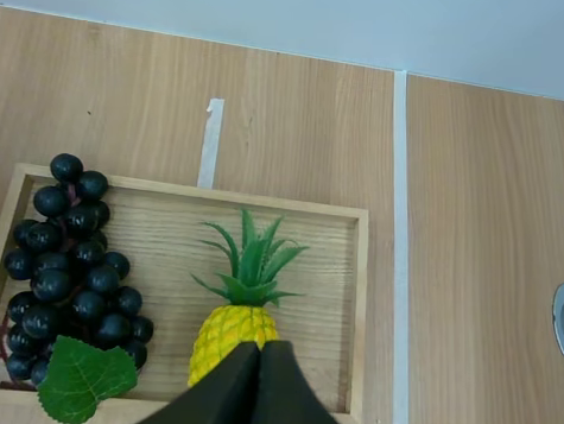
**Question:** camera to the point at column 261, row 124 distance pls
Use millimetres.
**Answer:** 404

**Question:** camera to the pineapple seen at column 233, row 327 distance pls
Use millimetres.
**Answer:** 280

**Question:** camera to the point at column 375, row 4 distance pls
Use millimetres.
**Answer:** 367

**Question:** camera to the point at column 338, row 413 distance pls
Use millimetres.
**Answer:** 313

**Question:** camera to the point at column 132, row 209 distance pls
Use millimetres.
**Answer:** 358

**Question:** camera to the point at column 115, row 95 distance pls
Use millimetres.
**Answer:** 399

